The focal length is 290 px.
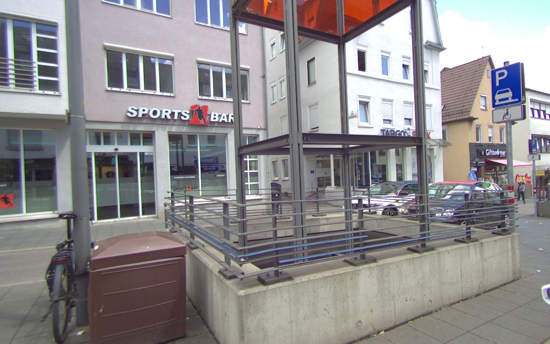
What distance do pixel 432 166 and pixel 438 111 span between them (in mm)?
3861

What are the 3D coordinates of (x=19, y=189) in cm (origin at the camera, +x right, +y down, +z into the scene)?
(-810, 55, 916)

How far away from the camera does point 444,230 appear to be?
194 inches

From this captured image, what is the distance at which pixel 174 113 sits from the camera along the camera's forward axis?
11.3 metres

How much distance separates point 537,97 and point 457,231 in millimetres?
36383

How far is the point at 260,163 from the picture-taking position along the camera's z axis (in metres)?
13.4

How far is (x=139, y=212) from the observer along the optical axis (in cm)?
1114

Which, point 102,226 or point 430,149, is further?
point 430,149

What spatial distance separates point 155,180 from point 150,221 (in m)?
1.61

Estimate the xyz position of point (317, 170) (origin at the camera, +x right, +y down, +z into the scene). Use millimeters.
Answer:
(3028, -107, 20366)

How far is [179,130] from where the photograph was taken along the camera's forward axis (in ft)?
38.7

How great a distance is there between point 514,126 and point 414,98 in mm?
33591

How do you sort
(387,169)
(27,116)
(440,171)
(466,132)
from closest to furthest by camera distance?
(27,116), (387,169), (466,132), (440,171)

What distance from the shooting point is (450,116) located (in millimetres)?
23478

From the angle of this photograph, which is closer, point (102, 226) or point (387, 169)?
point (102, 226)

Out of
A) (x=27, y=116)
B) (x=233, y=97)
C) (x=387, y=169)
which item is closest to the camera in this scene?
(x=233, y=97)

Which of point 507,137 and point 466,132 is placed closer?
point 466,132

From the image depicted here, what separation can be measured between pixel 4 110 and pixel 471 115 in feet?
92.6

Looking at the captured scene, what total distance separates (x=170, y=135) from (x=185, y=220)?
16.3 ft

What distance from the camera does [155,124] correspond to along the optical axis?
36.6 feet

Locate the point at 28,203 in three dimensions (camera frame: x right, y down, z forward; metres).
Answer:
(-8.11, 1.00, 9.49)

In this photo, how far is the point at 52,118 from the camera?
31.4ft

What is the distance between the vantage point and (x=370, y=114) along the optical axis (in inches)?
673
